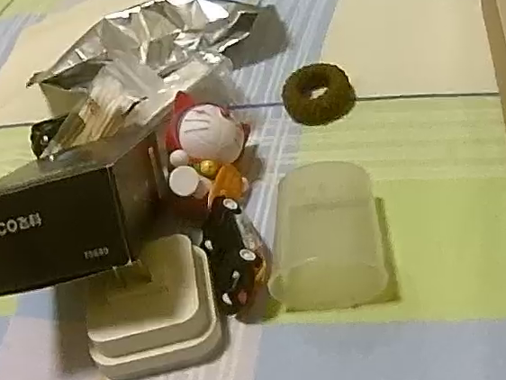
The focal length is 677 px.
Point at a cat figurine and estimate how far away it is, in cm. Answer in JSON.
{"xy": [209, 140], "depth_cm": 36.6}
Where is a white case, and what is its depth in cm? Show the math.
Position in the image: (156, 313)
Opposite edges: (87, 329), (213, 290)
Apparent size = sqrt((213 - 87)^2 + (329 - 290)^2) = 132 px
True size ≈ 6.3 cm
Distance from the camera = focal length * true size / apparent size = 677 * 6.3 / 132 = 32.3 cm
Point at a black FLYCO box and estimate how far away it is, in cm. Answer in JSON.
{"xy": [52, 229], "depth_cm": 26.4}
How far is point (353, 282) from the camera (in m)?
0.316
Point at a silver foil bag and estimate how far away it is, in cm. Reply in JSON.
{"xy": [159, 40], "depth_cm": 46.3}
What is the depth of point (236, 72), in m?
0.468
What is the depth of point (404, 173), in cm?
38.0
